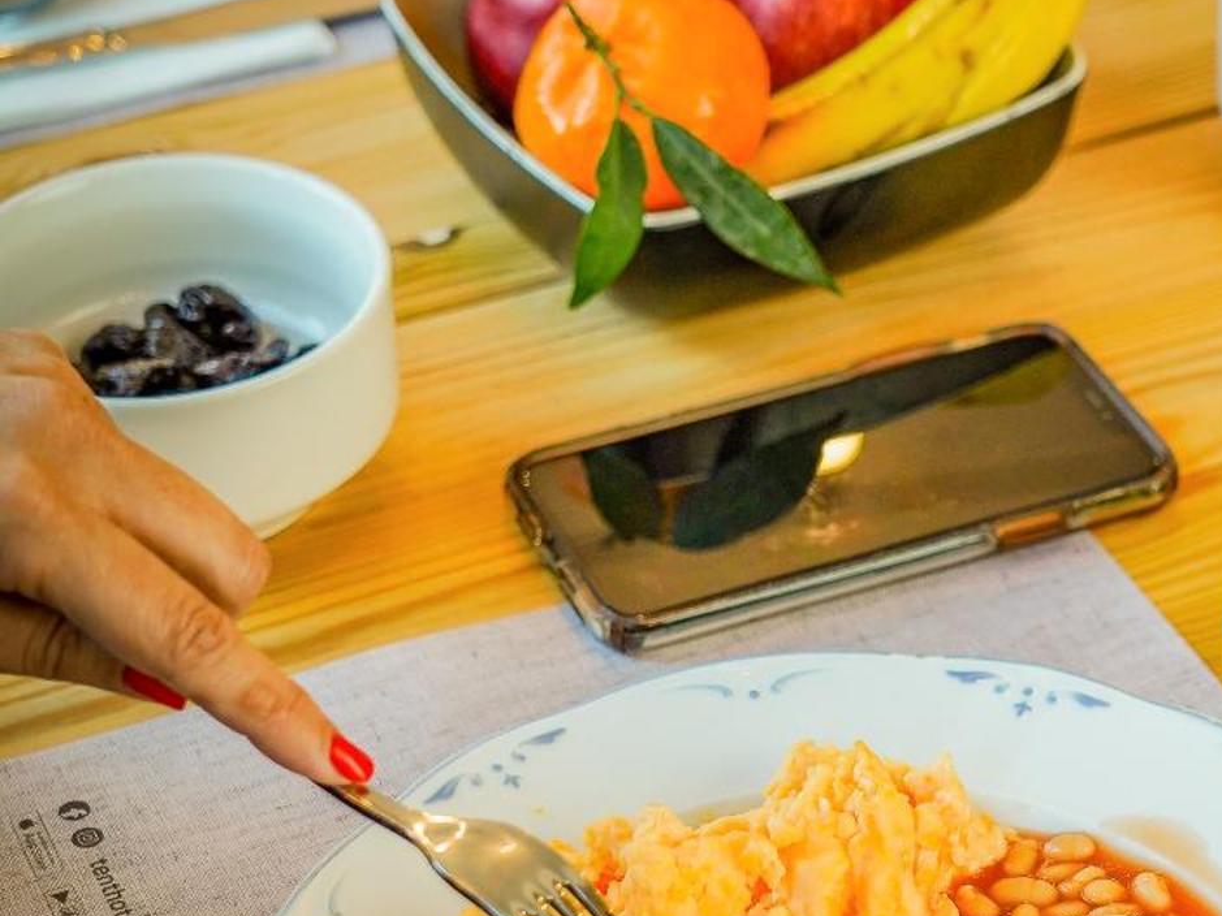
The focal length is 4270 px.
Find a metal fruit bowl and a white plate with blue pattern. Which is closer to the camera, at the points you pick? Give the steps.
Metal fruit bowl: pixel (683, 238), depth ≈ 106.2 cm
White plate with blue pattern: pixel (1035, 769), depth ≈ 92.8 cm
Depths: 92.8 < 106.2
Closer: white plate with blue pattern
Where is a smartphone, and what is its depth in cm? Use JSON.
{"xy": [837, 483], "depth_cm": 102.2}
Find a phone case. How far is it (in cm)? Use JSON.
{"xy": [850, 566], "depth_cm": 99.9}
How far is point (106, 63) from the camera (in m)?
1.19
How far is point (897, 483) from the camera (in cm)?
102.2
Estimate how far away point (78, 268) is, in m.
1.04
